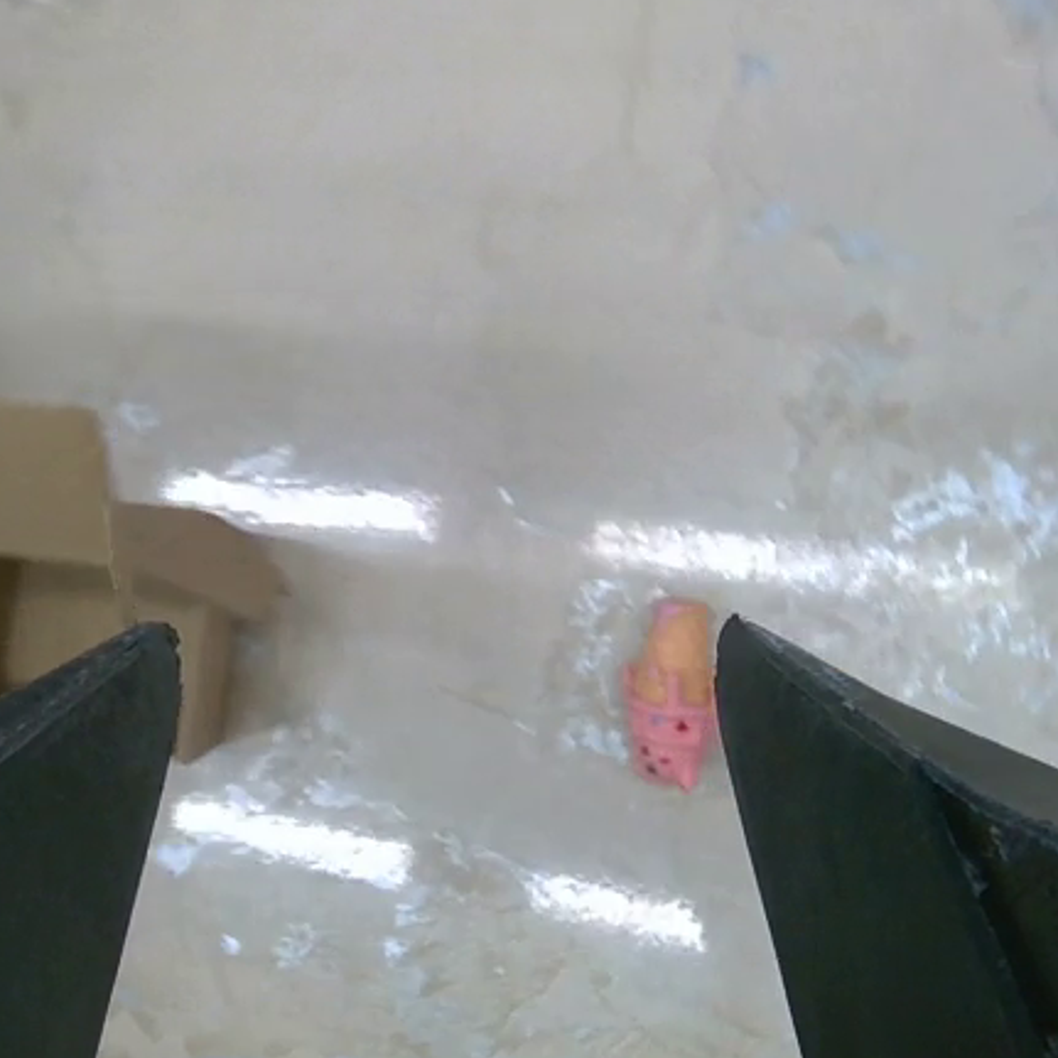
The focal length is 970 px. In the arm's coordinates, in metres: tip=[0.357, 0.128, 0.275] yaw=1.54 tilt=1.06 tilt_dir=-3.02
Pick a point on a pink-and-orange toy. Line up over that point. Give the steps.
Pink-and-orange toy: pixel (668, 688)
Where the gripper would land: (620, 665)
Error right in the image ~ 0.021 m
Error up in the image ~ -0.009 m
Image right, in the arm's axes = (cos(yaw), sin(yaw)) = (cos(1.54), sin(1.54)) = (0.031, 1.000)
Image up, in the arm's axes = (-sin(yaw), cos(yaw)) = (-1.000, 0.031)
Move = error right * image right + error up * image up = 0.021 * (0.031, 1.000) + (-0.009) * (-1.000, 0.031) = (0.010, 0.021) m
Target = tip + move = (0.357, 0.128) + (0.010, 0.021) = (0.367, 0.149) m
Length of the move = sqrt(0.010**2 + 0.021**2) = 0.023 m
Lined up before the move (within 0.02 m)? 0.023 >= 0.02, so no
